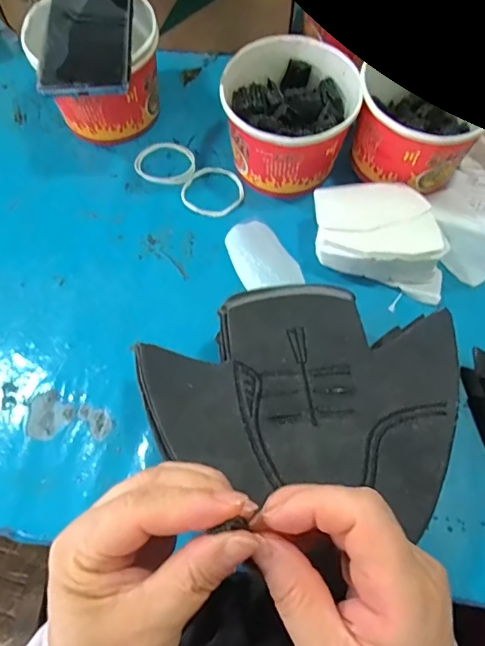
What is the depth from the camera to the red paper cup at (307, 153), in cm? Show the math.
Edge pixels: (290, 35), (290, 197)
Real size parallel to the image plane ≈ 14.6 cm
Apparent size = 197 - 35 = 162 px
Focal length ≈ 480 px
Depth = focal length * real size / apparent size = 480 * 14.6 / 162 = 43.3 cm
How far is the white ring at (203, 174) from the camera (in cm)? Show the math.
Edge pixels: (180, 192), (244, 192)
Real size parallel to the image plane ≈ 6.0 cm
Apparent size = 244 - 180 = 64 px
Depth = focal length * real size / apparent size = 480 * 6.0 / 64 = 45.0 cm
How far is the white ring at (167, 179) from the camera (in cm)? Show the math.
Edge pixels: (133, 164), (195, 165)
Real size parallel to the image plane ≈ 6.1 cm
Apparent size = sqrt((195 - 133)^2 + (165 - 164)^2) = 62 px
Depth = focal length * real size / apparent size = 480 * 6.1 / 62 = 47.2 cm
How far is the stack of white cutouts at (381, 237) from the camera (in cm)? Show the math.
Edge pixels: (315, 245), (449, 245)
Real size parallel to the image plane ≈ 11.3 cm
Apparent size = 449 - 315 = 134 px
Depth = focal length * real size / apparent size = 480 * 11.3 / 134 = 40.5 cm
